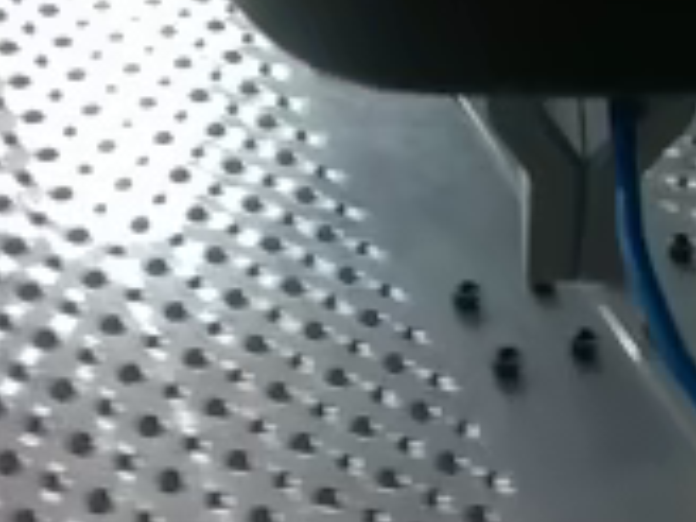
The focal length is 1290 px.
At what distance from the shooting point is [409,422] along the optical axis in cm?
40.1

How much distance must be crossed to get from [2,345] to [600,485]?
0.186 meters

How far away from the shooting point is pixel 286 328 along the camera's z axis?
422mm

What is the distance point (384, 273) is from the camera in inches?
17.43

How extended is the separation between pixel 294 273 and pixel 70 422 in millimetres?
91

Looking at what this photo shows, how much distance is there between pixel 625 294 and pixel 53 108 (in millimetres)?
216

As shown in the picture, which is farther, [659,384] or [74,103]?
[74,103]

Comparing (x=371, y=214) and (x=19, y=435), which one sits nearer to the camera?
(x=19, y=435)

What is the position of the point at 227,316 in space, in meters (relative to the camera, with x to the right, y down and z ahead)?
(-0.039, 0.018, 0.421)

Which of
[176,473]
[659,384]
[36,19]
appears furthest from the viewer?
[36,19]

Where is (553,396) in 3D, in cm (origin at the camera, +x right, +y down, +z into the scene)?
(6.7, 4.4, 41.5)

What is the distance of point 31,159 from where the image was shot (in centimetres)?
45.8

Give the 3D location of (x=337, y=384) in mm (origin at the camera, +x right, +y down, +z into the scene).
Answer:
(-3, 39, 413)

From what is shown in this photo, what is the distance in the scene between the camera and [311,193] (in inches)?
18.34

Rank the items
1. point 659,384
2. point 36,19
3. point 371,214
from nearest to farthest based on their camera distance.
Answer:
point 659,384
point 371,214
point 36,19

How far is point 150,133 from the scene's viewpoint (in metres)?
0.475

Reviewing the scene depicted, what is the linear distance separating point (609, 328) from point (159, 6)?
8.91 inches

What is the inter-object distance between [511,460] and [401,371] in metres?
0.048

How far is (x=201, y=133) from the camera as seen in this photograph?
479 mm

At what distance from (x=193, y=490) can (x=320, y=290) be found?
0.287 ft

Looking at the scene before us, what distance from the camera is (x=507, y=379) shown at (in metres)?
0.417

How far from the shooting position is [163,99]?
488mm

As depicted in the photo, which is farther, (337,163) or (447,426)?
(337,163)
